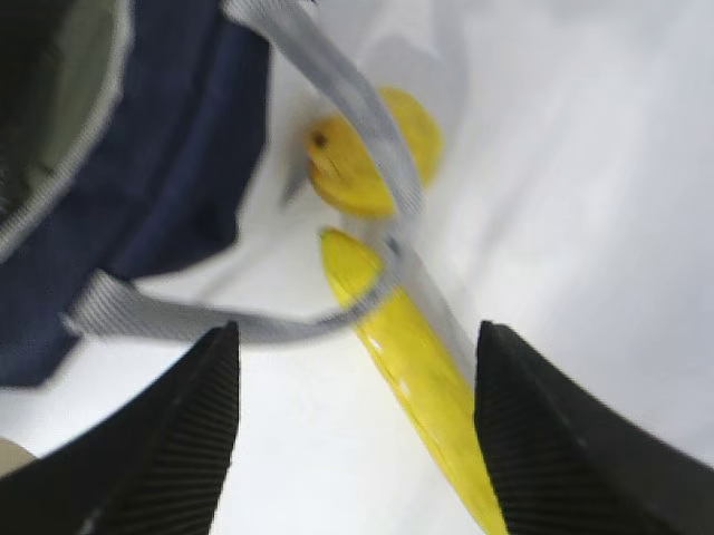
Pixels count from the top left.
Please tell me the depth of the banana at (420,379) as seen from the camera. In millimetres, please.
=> It's 289 millimetres away.
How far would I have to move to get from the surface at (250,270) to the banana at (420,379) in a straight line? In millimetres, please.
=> About 146 millimetres apart.
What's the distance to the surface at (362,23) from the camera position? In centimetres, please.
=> The camera is 36.6 centimetres from the surface at (362,23).
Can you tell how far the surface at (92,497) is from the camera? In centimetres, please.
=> Maybe 6.2 centimetres.
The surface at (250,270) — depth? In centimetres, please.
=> 37.3 centimetres, roughly.
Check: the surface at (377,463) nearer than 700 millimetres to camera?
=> Yes
